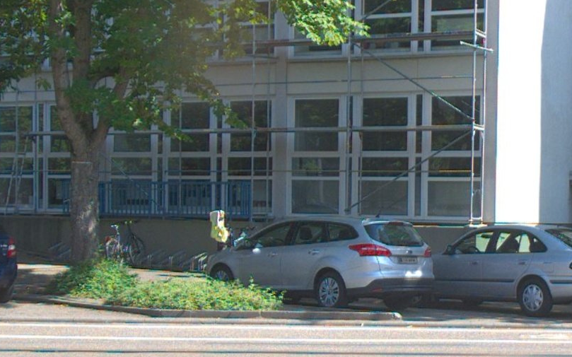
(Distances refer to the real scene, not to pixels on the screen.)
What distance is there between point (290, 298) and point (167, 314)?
1841mm

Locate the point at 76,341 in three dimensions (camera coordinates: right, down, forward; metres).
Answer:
(-2.44, 1.83, 13.65)

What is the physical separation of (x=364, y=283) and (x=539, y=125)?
12.8m

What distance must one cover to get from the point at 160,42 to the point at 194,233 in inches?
248

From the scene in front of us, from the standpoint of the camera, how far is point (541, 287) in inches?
697

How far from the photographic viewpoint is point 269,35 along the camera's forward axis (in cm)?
2878

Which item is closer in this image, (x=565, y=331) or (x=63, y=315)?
(x=565, y=331)

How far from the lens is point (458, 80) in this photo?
26459 millimetres

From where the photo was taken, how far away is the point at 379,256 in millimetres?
17589

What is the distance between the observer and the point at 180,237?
28044 mm

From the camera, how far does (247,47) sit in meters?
28.9

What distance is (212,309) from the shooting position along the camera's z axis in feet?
55.1

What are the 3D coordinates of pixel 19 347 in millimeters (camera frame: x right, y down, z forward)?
(-2949, 1800, 13009)

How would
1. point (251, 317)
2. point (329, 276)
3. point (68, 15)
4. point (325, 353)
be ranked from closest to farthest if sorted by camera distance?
point (325, 353) < point (251, 317) < point (329, 276) < point (68, 15)

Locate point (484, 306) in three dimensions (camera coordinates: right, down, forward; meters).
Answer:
(3.54, 2.17, 20.10)

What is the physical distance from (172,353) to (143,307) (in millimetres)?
4808

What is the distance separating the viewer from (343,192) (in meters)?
27.9

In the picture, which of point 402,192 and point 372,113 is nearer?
point 402,192

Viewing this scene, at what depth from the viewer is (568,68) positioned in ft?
103

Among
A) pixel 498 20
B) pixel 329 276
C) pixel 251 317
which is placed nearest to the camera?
pixel 251 317

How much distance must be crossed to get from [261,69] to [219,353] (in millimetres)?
17159

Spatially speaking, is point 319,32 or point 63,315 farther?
point 319,32

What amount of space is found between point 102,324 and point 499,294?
6.37 meters
